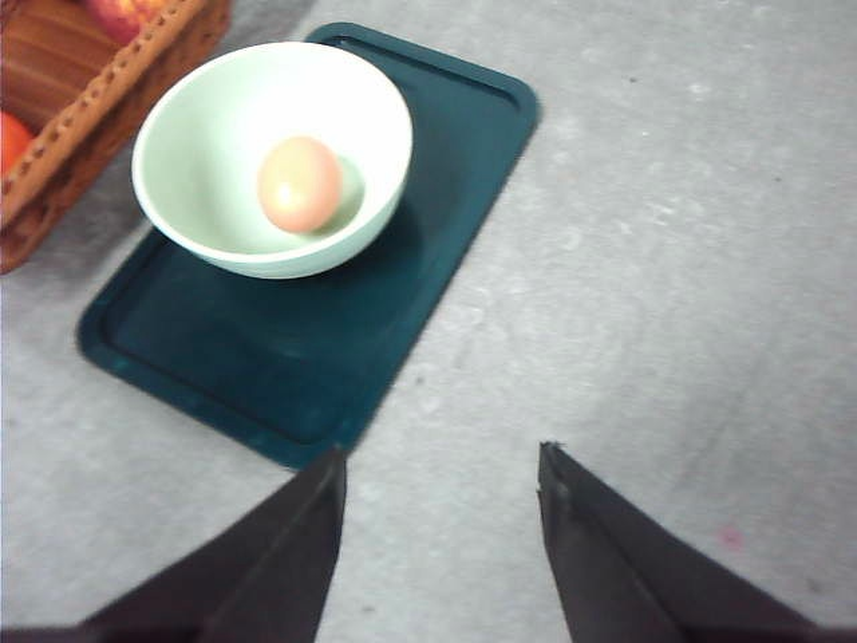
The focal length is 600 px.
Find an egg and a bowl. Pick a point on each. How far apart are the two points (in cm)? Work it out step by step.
Egg: pixel (299, 188), depth ≈ 30.9 cm
Bowl: pixel (206, 137), depth ≈ 32.0 cm
Gap in the image plane ≈ 5.8 cm
Depth gap = 32.0 − 30.9 = 1.1 cm
Total distance = √(gap in the image plane² + depth gap²) = √(5.8² + 1.1²) = 5.9 cm
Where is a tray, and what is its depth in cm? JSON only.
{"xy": [287, 365], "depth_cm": 31.1}
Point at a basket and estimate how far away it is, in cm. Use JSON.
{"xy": [85, 130], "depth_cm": 31.1}
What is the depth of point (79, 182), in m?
0.350
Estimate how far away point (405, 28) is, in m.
0.415
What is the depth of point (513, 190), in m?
0.356
